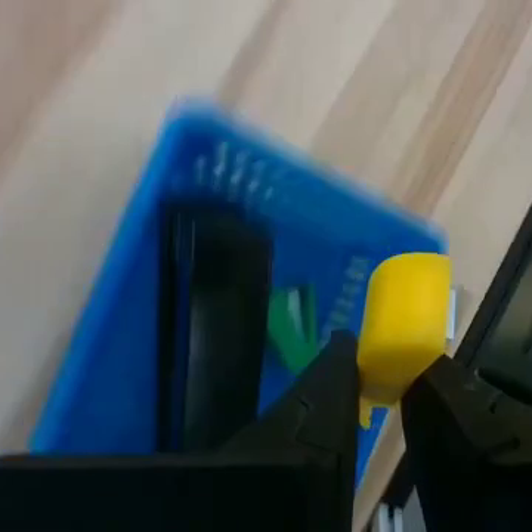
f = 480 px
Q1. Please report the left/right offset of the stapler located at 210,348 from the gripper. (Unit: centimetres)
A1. 5.4 centimeters to the left

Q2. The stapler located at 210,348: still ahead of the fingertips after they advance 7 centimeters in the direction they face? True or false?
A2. false

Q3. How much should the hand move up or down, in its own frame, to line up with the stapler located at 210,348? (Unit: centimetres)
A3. 2.7 centimeters down

